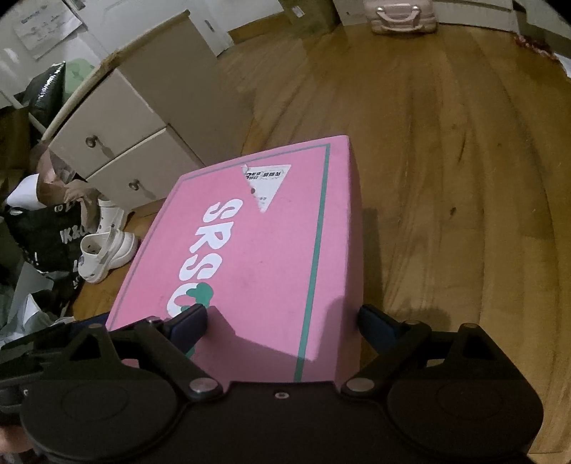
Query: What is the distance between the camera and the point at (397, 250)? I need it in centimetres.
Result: 33.7
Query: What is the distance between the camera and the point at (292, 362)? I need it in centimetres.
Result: 10.5
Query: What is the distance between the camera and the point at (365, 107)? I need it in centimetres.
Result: 51.2
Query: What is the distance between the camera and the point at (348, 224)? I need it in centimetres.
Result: 13.4
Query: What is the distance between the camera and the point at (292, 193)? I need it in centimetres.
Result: 15.7
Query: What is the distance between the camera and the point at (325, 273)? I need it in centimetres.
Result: 12.3
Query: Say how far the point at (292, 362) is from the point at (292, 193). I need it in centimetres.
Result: 9.7
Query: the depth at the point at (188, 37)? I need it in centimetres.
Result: 41.8
